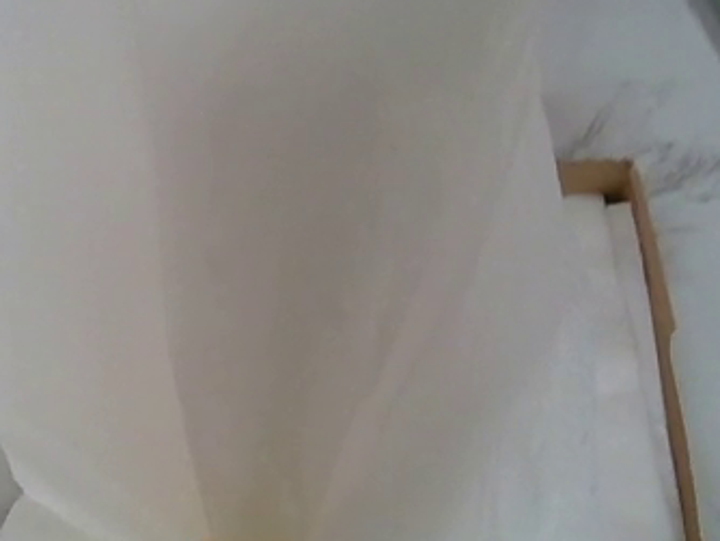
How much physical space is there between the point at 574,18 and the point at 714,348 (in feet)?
0.524

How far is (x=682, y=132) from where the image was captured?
390mm

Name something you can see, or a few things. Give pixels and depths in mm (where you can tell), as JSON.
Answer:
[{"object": "box", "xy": [688, 475], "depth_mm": 334}, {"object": "hanging napkin", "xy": [259, 128]}]

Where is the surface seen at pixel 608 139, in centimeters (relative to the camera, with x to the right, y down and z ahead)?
(10.8, -5.8, 39.2)

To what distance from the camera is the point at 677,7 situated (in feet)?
1.324

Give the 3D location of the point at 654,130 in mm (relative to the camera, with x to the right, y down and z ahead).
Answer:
(127, -61, 391)

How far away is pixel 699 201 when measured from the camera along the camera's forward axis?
382mm

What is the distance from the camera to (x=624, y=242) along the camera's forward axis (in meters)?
0.355

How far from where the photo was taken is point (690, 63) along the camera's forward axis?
397 millimetres

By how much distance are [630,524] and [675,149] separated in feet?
0.529

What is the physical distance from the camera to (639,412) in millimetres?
342

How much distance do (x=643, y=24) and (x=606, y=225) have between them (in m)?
0.108

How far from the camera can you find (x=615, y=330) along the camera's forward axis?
34.9 centimetres

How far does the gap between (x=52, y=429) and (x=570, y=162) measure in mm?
285

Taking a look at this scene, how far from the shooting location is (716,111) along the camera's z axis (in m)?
0.391
